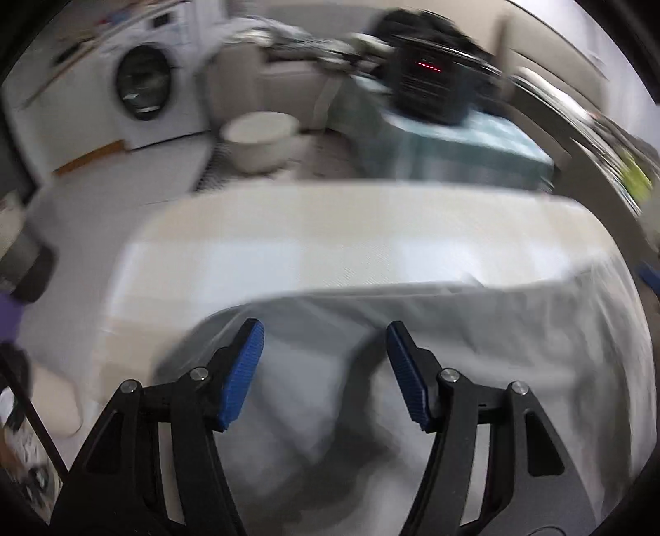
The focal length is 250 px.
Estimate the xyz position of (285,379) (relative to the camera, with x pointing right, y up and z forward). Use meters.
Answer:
(-0.022, -0.066, 0.130)

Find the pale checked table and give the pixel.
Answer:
(331,238)

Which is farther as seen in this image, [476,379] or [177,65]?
[177,65]

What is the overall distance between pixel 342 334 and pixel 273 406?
0.059 m

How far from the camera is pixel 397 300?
0.153 m

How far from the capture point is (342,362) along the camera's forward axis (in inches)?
5.42

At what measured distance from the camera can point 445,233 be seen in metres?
0.210

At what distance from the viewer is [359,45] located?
954mm

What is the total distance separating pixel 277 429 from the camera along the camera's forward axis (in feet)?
0.374

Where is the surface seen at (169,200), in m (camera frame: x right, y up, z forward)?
(-0.792, 0.309, 1.098)

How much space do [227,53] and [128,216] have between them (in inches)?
38.93

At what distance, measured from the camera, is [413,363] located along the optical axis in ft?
0.286

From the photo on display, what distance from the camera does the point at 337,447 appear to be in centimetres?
10.9

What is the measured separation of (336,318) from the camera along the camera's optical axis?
0.150 metres

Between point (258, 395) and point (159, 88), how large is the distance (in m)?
1.614

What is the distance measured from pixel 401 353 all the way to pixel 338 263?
0.333 feet

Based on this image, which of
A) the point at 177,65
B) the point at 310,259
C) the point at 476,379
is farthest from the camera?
the point at 177,65

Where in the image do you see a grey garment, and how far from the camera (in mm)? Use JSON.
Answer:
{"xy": [474, 342], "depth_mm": 136}

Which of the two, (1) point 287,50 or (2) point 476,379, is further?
(1) point 287,50
